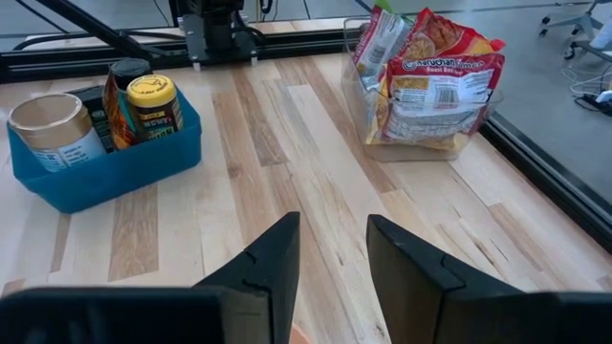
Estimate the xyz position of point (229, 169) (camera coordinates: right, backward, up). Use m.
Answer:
(-0.102, -0.411, 0.005)

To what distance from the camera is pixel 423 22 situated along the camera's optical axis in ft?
1.321

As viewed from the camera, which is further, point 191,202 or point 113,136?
point 191,202

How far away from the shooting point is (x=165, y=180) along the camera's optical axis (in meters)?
0.390

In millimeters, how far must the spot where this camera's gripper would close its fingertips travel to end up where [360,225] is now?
265

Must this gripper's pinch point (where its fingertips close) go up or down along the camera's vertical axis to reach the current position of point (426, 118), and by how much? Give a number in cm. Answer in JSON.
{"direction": "up", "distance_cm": 8.7}

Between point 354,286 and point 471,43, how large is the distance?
0.336 m

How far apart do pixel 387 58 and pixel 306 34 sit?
233 millimetres

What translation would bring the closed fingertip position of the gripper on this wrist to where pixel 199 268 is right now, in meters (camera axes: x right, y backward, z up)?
(-0.119, -0.205, -0.078)

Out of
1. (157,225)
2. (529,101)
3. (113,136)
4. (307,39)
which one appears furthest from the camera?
(529,101)

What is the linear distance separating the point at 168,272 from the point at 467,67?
0.401 m

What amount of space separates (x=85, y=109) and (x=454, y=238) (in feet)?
1.375

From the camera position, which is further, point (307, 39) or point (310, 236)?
point (307, 39)

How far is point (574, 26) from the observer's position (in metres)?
3.474

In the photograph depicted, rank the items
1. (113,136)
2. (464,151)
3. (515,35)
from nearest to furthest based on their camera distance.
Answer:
(113,136) → (464,151) → (515,35)

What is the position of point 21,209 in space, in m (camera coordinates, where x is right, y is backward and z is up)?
(-0.319, -0.345, -0.041)

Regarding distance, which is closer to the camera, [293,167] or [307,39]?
[293,167]

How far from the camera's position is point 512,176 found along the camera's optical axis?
0.441 metres

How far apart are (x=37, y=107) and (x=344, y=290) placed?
13.62 inches

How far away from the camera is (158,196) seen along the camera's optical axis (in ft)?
1.222

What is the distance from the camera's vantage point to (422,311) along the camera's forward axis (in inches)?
2.62

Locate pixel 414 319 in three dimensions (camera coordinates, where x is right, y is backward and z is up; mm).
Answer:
(25, -70, -33)

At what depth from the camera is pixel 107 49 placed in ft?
1.824

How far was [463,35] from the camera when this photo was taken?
0.396 m

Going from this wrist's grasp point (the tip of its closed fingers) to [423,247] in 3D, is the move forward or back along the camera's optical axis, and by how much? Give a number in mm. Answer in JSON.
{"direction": "back", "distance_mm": 31}

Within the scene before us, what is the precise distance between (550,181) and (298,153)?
13.50 inches

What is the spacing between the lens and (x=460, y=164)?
45.0 cm
